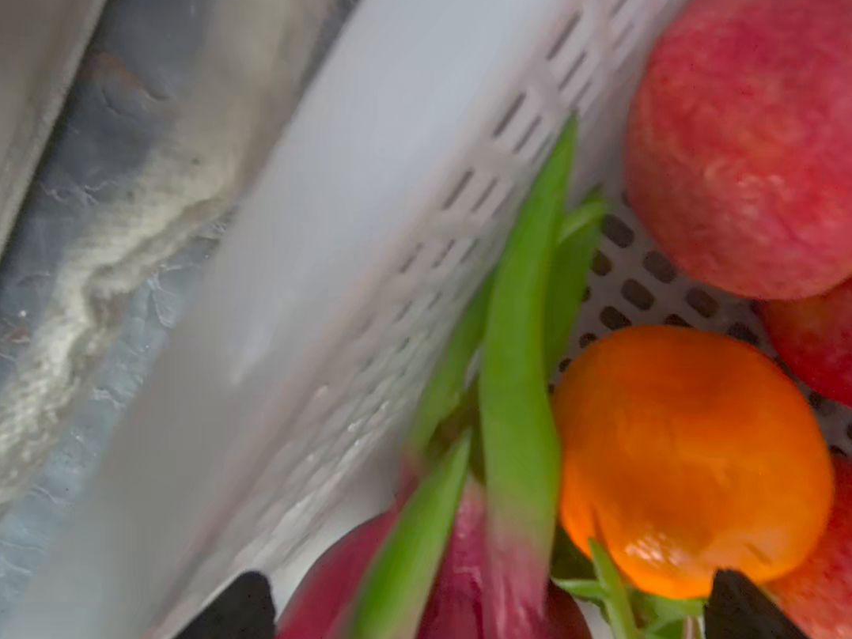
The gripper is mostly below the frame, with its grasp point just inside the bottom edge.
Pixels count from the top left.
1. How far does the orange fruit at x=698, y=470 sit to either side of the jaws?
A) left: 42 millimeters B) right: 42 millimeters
B
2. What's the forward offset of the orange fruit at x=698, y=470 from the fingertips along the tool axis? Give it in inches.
0.7 inches
